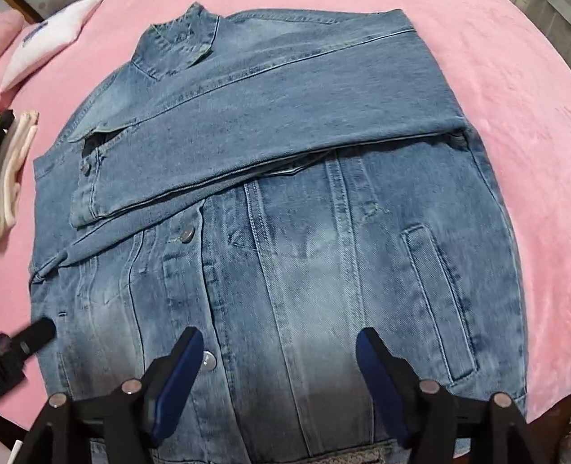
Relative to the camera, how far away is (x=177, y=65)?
264mm

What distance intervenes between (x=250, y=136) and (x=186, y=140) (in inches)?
2.49

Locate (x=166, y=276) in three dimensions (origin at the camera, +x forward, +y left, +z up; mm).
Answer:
(202, 94, -34)

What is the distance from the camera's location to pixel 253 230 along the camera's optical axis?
0.661ft

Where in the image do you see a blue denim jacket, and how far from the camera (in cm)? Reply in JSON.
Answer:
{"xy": [278, 130], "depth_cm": 20.2}

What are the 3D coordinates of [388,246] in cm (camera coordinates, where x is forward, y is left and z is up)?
(18.0, -7.1, -0.9)

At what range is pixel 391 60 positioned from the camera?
22.2 centimetres

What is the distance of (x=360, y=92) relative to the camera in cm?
22.2

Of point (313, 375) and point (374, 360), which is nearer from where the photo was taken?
point (374, 360)

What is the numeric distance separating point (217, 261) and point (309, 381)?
4.25 inches

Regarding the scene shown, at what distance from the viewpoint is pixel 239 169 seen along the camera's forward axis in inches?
8.19

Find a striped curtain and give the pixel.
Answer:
(570, 8)

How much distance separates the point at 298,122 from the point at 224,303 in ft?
0.48

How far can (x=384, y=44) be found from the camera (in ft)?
0.75

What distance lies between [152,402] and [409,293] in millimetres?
162

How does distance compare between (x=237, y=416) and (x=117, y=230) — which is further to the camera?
(x=117, y=230)

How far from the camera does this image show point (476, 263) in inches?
6.48

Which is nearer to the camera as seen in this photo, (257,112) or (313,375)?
(313,375)

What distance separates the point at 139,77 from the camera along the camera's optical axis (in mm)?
279
